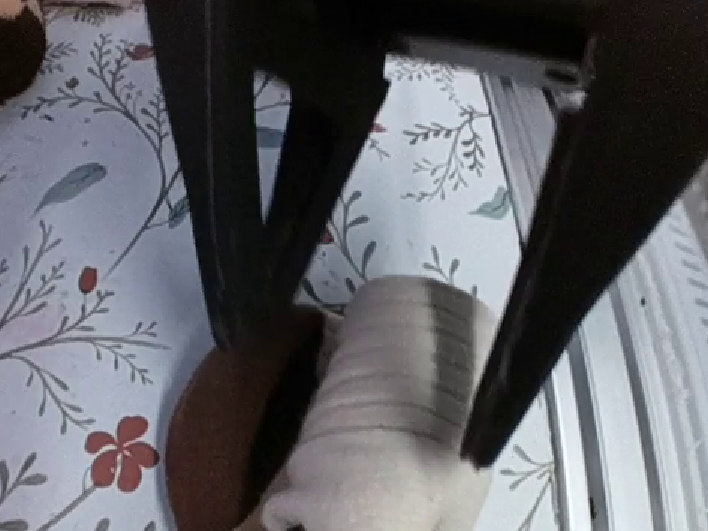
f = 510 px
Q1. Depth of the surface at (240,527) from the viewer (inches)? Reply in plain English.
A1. The surface at (240,527) has a depth from the camera of 3.7 in.

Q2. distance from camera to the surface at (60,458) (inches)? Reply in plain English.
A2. Along the camera's viewing axis, the surface at (60,458) is 3.9 in out.

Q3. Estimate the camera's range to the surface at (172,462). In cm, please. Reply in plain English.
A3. The camera is separated from the surface at (172,462) by 9.8 cm.

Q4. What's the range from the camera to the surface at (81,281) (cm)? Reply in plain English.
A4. The camera is separated from the surface at (81,281) by 12.4 cm.

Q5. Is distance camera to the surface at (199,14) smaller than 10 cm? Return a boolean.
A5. true

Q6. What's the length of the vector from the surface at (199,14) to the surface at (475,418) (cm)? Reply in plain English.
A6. Straight-line distance, the surface at (199,14) to the surface at (475,418): 8.0 cm.

